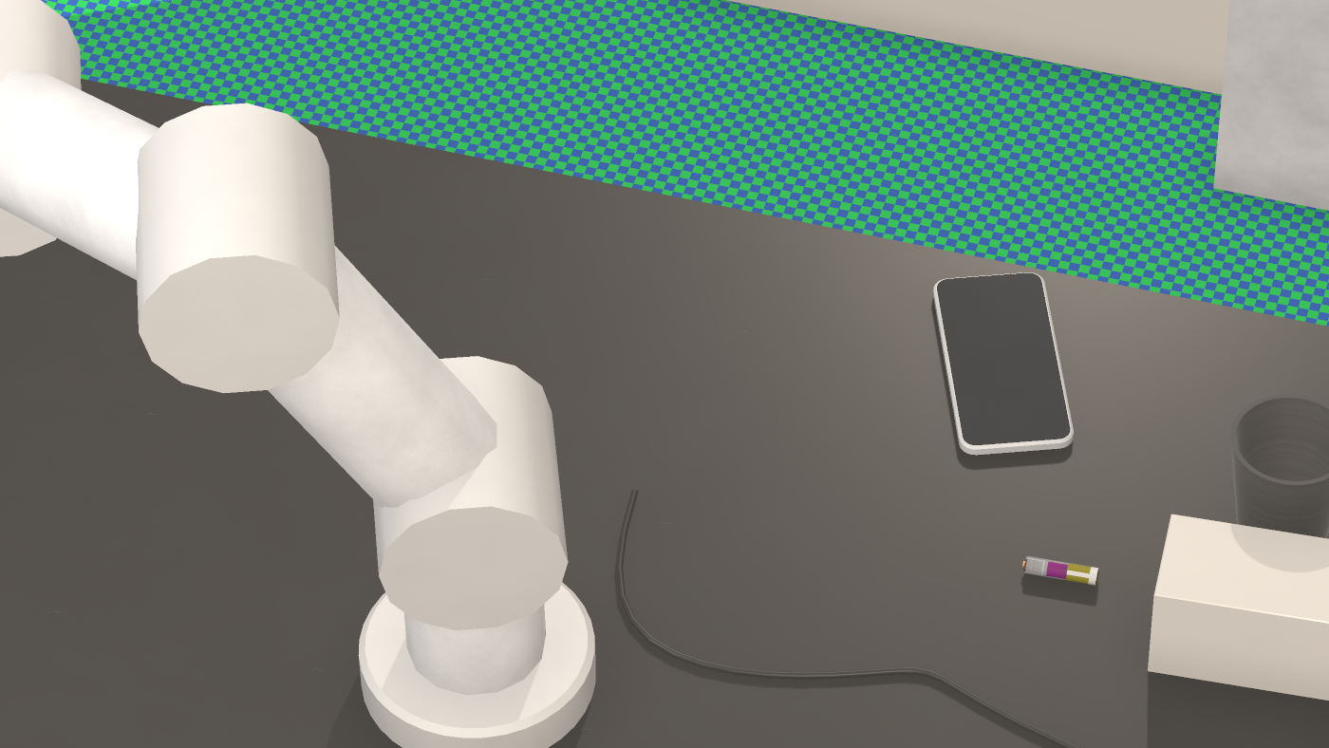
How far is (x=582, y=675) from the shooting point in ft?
9.797

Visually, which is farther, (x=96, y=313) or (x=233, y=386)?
(x=96, y=313)

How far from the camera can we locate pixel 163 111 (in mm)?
3359

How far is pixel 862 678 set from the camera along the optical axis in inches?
119.05

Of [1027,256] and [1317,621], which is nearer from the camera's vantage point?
[1317,621]

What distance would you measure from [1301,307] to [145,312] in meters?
1.893

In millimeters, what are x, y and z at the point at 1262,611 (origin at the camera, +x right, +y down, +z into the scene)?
(344, 137, 2963)

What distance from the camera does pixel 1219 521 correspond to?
118.51 inches

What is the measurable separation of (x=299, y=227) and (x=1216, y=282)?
1.845 metres

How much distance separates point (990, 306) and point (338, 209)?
425 millimetres

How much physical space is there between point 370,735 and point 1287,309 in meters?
1.588

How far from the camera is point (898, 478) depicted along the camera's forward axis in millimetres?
3130

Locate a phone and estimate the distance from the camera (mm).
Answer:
(1002, 364), 3183 mm

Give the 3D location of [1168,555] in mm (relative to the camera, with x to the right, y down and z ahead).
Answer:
(293, 106, 2992)

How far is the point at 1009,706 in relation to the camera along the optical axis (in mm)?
3008

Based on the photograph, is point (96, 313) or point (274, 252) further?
point (96, 313)

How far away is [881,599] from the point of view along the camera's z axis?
3065 millimetres

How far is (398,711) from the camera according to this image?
297.0 centimetres
